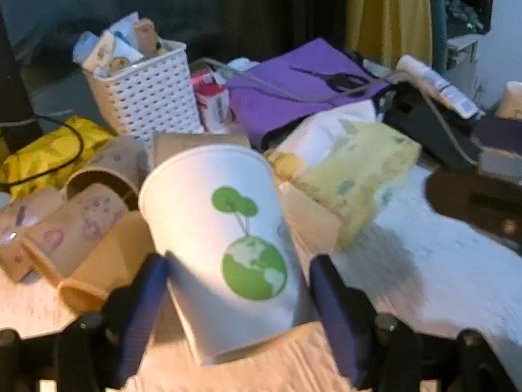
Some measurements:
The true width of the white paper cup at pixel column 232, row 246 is 51 mm.
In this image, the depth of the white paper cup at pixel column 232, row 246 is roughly 112 mm.
